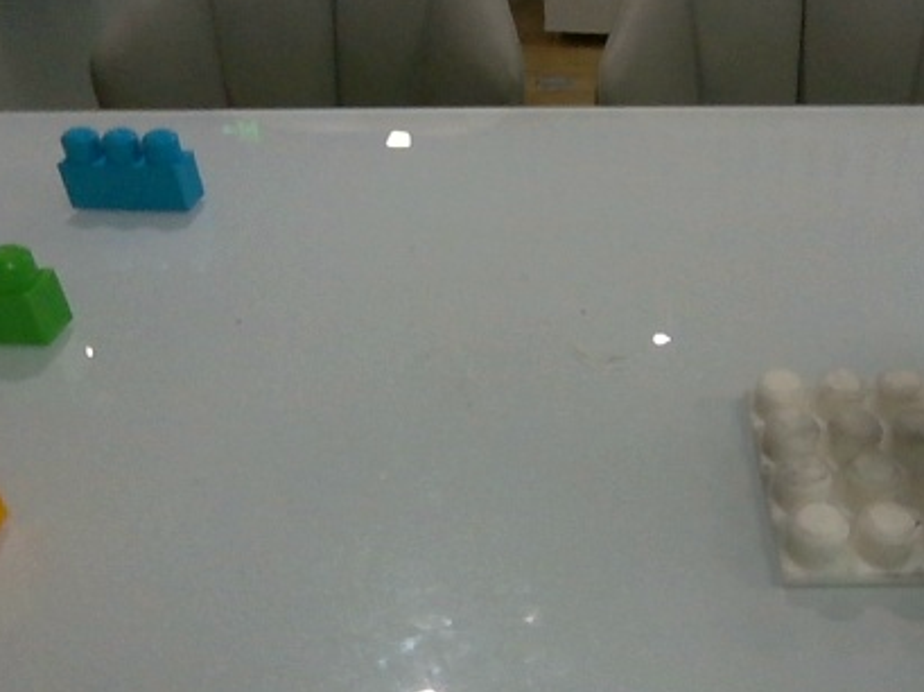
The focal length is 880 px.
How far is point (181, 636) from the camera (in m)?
0.383
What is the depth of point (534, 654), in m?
0.376
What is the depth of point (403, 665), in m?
0.363
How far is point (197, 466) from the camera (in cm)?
46.7
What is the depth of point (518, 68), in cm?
94.5
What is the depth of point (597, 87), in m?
0.940
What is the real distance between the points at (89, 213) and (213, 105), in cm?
35.3
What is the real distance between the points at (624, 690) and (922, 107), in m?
0.811
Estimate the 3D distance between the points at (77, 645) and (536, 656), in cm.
19.9
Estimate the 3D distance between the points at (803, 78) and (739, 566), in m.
0.769
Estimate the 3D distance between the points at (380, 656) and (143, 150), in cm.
45.9
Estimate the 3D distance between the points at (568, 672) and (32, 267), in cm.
41.0
